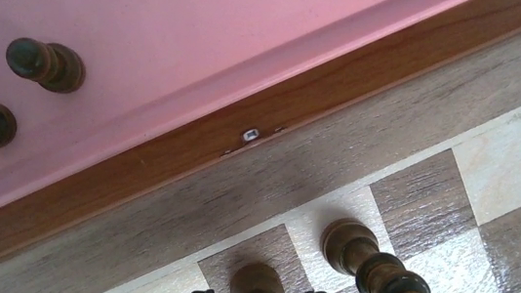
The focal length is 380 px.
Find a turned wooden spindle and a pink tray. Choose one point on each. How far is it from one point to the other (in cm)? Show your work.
Turned wooden spindle: pixel (399, 292), depth ≈ 8.2 cm
Pink tray: pixel (180, 28), depth ≈ 13.4 cm
Difference across the image ≈ 9.6 cm
Depth difference = 13.4 - 8.2 = 5.2 cm
Distance = sqrt(difference across the image^2 + depth difference^2) = sqrt(9.6^2 + 5.2^2) = 10.9 cm
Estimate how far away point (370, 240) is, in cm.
11.3
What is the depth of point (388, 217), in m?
0.128
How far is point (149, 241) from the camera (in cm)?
12.1
